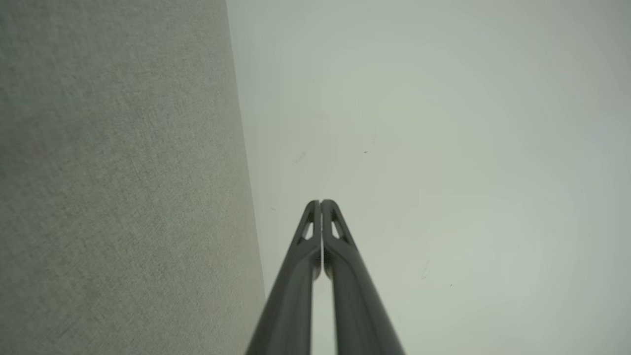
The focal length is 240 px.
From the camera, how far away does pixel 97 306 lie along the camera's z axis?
0.113m

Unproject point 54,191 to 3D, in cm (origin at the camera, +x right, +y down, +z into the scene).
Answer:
(-10.9, 0.9, 9.7)

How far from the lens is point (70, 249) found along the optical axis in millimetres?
102

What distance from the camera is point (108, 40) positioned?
11.7 centimetres

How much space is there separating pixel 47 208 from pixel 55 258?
0.022 m

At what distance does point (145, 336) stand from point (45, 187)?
0.111m

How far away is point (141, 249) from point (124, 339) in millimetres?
50

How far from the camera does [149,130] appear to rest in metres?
0.147

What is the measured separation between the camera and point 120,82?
4.95 inches

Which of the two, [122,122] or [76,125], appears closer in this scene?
[76,125]

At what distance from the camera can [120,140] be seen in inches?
4.99

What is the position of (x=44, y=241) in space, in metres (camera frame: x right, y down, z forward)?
(-0.110, 0.029, 0.093)

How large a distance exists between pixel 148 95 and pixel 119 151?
0.131 ft

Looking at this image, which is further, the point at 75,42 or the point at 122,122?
the point at 122,122

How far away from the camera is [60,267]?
98mm

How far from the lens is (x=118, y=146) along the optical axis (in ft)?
0.411

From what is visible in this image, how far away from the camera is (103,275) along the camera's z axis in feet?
0.382

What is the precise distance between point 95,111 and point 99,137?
12 mm

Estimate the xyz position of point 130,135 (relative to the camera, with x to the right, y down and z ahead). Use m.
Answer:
(-0.103, -0.020, 0.133)

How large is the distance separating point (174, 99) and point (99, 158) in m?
0.071
